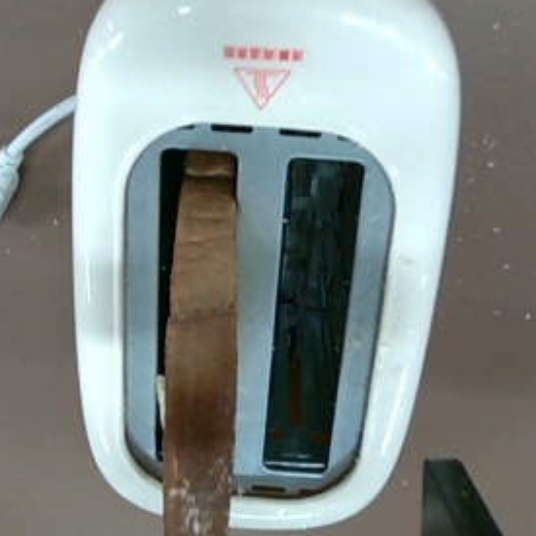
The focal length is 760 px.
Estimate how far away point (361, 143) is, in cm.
23.8
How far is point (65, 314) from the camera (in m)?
0.452
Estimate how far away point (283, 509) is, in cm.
29.4
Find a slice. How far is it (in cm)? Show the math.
Pixel: (199, 357)
Endpoints: (164, 364), (236, 364)
Size in pixels = 236 − 164 = 72 px
True size ≈ 1.9 cm
Distance from the camera = focal length × true size / size in pixels = 760 × 1.9 / 72 = 20.1 cm
